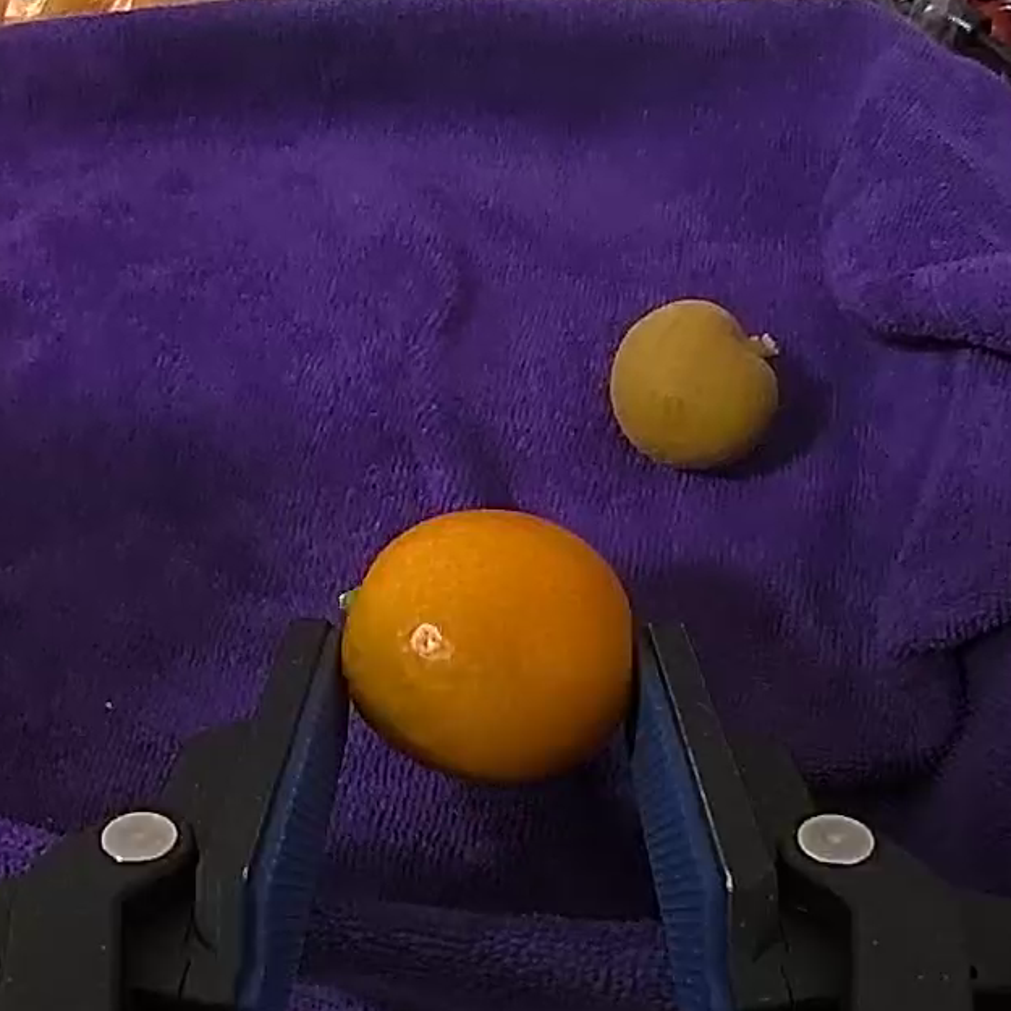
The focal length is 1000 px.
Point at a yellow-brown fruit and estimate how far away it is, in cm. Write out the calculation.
Pixel: (691, 406)
Edge pixels: (620, 339), (764, 435)
Span in the image = sqrt((764 - 620)^2 + (435 - 339)^2) = 173 px
Real span ≈ 2.8 cm
Depth = focal length * real span / span in the image = 1000 * 2.8 / 173 = 16.2 cm
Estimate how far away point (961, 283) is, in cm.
13.8
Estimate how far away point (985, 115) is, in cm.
18.7
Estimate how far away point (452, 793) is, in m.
0.131
